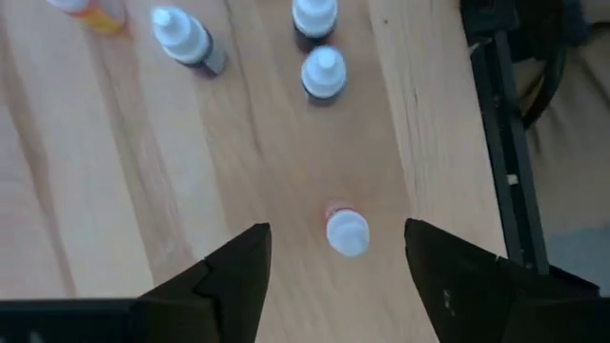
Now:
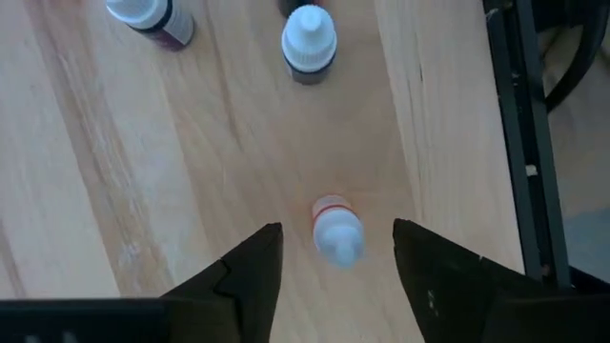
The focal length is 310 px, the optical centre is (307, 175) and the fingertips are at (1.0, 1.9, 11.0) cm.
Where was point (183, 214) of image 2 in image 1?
[212, 219]
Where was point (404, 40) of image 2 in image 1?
[402, 72]
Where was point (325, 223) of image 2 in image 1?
[336, 222]
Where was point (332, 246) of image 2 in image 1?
[342, 242]
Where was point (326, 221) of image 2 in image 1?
[338, 221]
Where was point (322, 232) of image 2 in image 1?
[334, 230]
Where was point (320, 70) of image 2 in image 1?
[332, 96]
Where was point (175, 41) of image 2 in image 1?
[211, 72]
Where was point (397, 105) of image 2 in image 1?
[397, 125]
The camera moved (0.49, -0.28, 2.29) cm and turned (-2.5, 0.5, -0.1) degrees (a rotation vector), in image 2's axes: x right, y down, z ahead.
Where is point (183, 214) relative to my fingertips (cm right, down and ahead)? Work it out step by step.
Same point in image 1: (212, 219)
Lens distortion: small
Without the rotation = (212, 219) rotated by (2.5, -0.5, 0.1) degrees = (209, 205)
Shift in x = 209 - 183 = 26 px
Pixels from centre = 209 - 307 = -98 px
Depth = (focal length * move right - pixels from centre * move ahead) / shift = (310 * 0.49 - (-98) * 2.29) / 26 = (151.9 - (-224.42)) / 26 = 376.32 / 26 = 14.5 cm
Right of the camera = (x - centre x) * depth / focal length = (183 - 307) * 14.5 / 310 = -5.8 cm
Down from the camera = (y - centre y) * depth / focal length = (214 - 175) * 14.5 / 310 = 1.8 cm
From the fingertips = (right, down, depth) - fingertips = (-5.8, 1.8, 14.5) - (1.0, 1.9, 11.0) = (-6.8, -0.1, 3.5) cm
Between the fingers? no
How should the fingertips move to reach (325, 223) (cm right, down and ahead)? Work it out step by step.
Same point in image 1: (336, 222)
Lens distortion: small
Without the rotation = (336, 222) rotated by (2.5, -0.5, 0.1) degrees = (333, 208)
Shift in y = 208 - 223 = -15 px
Pixels from centre = 208 - 175 = 33 px
Depth = (focal length * move down - pixels from centre * move ahead) / shift = (310 * (-0.28) - 33 * 2.29) / (-15) = (-86.8 - 75.57) / (-15) = -162.37 / (-15) = 10.8 cm
Right of the camera = (x - centre x) * depth / focal length = (325 - 307) * 10.8 / 310 = 0.6 cm
Down from the camera = (y - centre y) * depth / focal length = (223 - 175) * 10.8 / 310 = 1.7 cm
From the fingertips = (right, down, depth) - fingertips = (0.6, 1.7, 10.8) - (1.0, 1.9, 11.0) = (-0.4, -0.2, -0.2) cm
Between the fingers? yes
